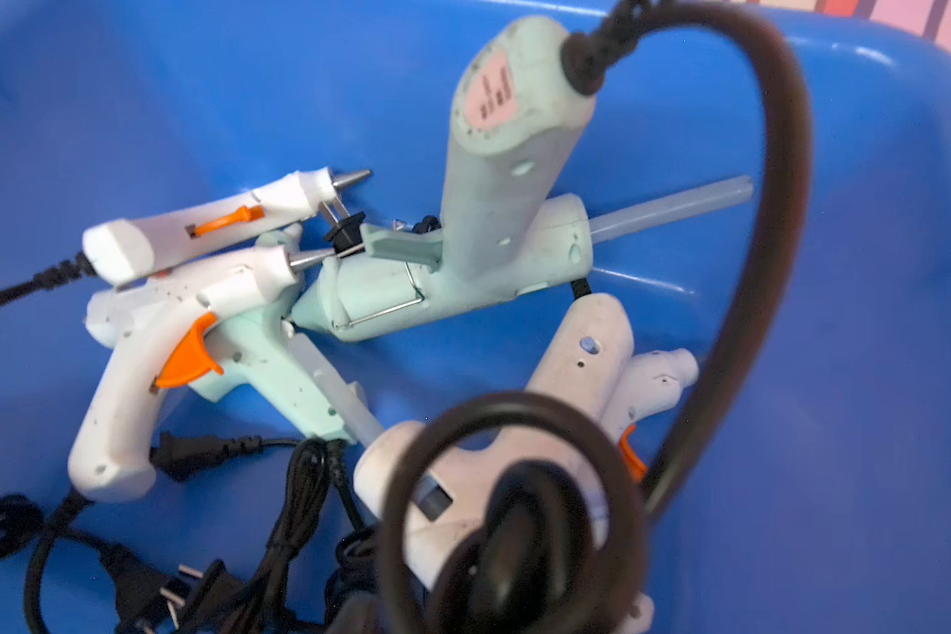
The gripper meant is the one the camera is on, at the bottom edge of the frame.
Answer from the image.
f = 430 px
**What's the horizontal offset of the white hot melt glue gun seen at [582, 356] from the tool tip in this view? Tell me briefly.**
51 millimetres right.

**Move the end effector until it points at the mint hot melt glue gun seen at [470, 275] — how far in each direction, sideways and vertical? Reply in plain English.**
Needs 0 millimetres right and 39 millimetres up to point at the mint hot melt glue gun seen at [470, 275].

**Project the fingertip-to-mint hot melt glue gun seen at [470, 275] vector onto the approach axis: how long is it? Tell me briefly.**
136 millimetres ahead.

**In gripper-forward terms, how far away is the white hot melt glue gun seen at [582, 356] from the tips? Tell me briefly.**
115 millimetres more.

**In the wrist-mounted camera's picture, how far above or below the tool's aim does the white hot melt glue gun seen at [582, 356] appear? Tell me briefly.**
You need 10 millimetres up.

